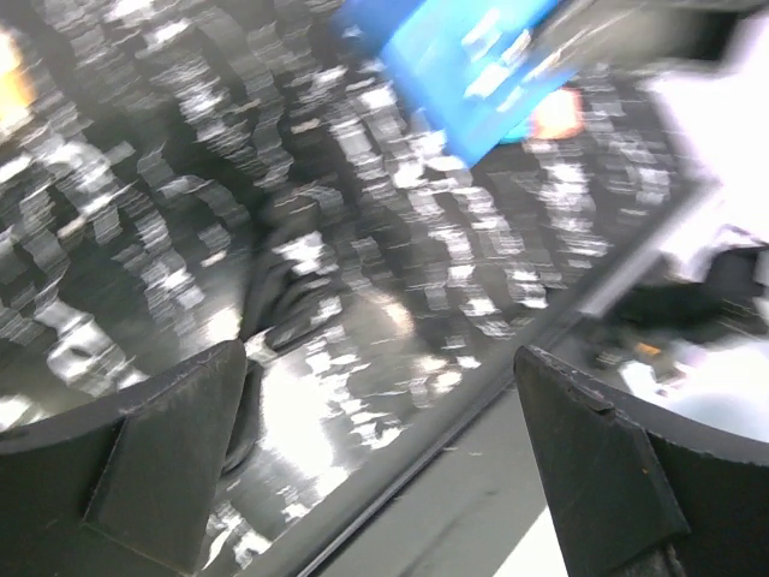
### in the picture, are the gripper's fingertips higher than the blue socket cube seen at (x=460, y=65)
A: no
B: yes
A

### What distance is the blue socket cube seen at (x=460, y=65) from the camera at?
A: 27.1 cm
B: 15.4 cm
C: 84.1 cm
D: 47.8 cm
B

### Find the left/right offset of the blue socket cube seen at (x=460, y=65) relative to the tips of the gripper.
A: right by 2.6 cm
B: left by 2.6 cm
A

